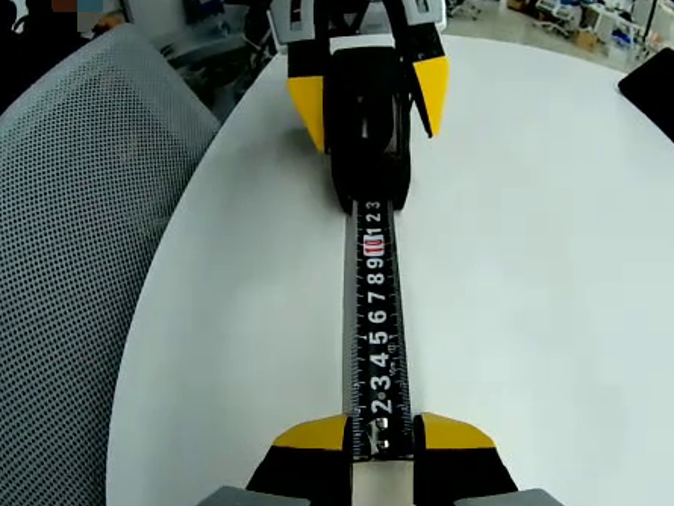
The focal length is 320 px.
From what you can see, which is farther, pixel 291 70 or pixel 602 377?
pixel 291 70

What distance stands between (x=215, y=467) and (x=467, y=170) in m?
0.230

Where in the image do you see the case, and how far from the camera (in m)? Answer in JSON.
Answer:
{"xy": [367, 121], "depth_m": 0.167}

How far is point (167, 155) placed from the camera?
0.253m

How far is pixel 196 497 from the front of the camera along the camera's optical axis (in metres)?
0.109

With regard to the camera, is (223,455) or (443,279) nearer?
(223,455)

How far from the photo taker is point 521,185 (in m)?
0.187

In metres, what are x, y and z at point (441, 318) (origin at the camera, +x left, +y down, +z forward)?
(-0.050, 0.032, 0.147)

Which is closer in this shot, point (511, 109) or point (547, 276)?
point (547, 276)

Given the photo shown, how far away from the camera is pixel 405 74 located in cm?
16.7

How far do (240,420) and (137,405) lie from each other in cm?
6.7

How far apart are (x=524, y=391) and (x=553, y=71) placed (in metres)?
0.404

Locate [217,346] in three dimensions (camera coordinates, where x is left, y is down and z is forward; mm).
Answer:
(64, 48, 155)

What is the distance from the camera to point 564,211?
170mm

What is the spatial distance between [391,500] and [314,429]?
5.7 cm

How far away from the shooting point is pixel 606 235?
155 millimetres

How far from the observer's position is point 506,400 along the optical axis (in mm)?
118

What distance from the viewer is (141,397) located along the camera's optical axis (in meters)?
0.141
